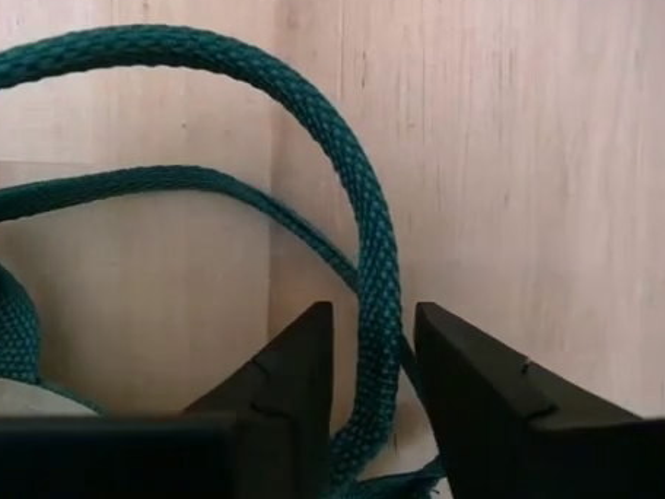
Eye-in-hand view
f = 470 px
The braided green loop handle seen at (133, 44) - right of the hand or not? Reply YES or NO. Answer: NO
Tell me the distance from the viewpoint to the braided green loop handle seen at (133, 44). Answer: 0.092 m
